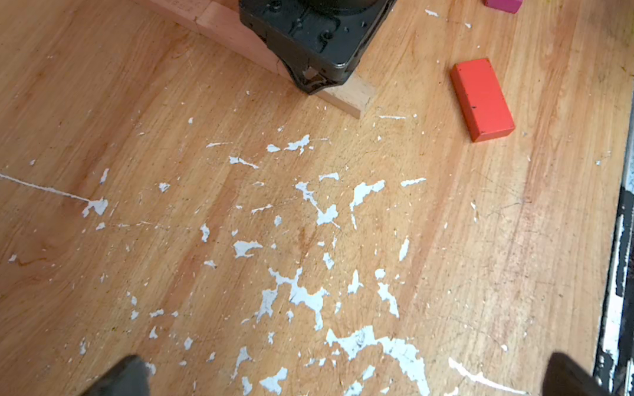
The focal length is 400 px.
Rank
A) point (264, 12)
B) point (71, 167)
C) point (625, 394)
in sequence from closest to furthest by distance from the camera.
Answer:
point (264, 12) < point (625, 394) < point (71, 167)

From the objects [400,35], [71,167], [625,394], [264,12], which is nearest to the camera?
[264,12]

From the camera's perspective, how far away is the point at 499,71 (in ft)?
1.034

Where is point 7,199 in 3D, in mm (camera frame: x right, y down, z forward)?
(-212, -1, 293)

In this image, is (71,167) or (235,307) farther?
(71,167)

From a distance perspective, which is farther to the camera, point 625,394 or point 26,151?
point 26,151

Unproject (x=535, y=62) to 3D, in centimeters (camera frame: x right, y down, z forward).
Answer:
(18.8, -10.9, 31.7)

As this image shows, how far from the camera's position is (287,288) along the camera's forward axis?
0.275 metres

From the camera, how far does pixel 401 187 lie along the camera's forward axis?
29.1 centimetres

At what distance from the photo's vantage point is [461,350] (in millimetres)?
263

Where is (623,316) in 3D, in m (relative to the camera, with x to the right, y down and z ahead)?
(0.211, 0.075, 0.268)

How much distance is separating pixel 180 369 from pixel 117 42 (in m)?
0.240

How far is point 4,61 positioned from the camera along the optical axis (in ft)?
1.056

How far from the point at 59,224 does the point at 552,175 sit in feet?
1.167

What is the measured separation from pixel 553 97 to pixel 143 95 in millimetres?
330

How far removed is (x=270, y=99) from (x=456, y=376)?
22.3 centimetres

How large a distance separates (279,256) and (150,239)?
0.291ft

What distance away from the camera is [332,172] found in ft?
0.967

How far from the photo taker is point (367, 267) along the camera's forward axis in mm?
277

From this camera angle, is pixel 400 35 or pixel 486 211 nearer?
pixel 486 211

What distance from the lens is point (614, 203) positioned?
0.935 feet

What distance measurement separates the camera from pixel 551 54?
319 mm

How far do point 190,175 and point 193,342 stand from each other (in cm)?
10.5
